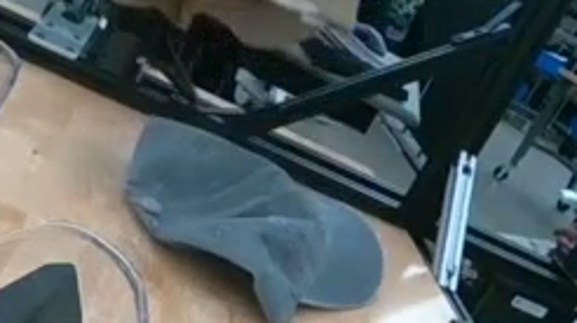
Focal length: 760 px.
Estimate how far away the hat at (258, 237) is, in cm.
58.7
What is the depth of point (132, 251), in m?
0.500
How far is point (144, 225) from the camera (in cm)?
54.0
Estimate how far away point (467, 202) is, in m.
0.805
